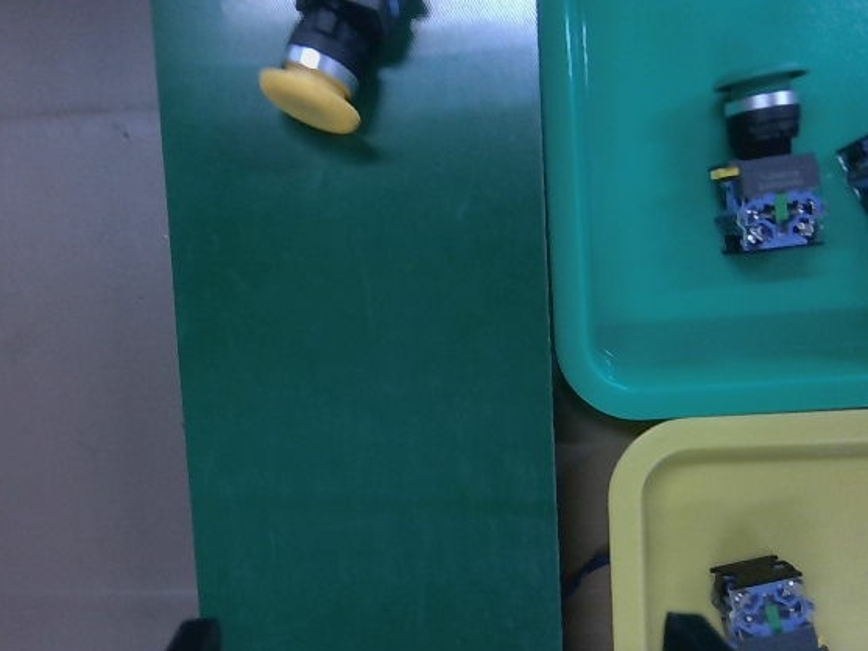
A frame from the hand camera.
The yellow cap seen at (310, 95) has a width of 18mm.
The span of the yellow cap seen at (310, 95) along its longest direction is 39mm.
